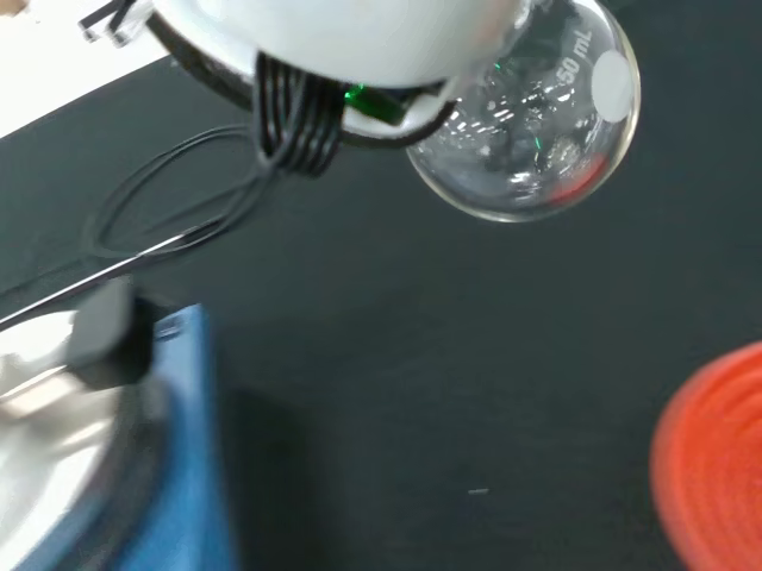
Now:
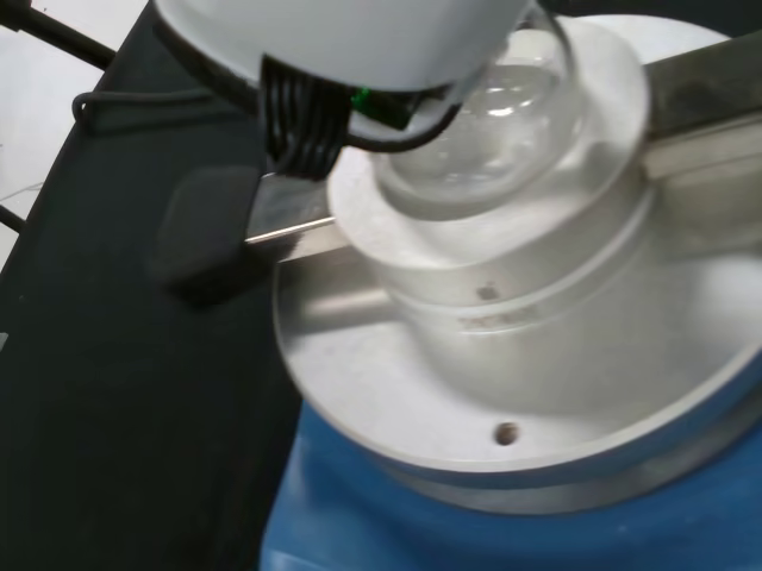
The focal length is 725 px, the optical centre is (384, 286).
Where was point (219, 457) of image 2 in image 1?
out of view
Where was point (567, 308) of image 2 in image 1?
out of view
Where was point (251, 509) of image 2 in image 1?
out of view
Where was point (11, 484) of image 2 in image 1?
out of view
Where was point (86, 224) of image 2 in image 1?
out of view
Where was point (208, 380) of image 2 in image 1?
out of view
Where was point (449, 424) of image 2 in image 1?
out of view
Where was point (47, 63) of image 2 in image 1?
out of view
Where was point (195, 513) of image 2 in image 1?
out of view
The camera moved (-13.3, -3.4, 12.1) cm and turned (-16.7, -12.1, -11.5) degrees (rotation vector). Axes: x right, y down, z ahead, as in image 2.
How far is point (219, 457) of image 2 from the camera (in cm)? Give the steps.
In image 1: out of view, so can't triangulate
Depth by eye ≈ 30.7 cm
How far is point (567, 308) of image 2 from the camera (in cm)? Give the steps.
In image 1: out of view, so can't triangulate
Depth by eye ≈ 16.4 cm
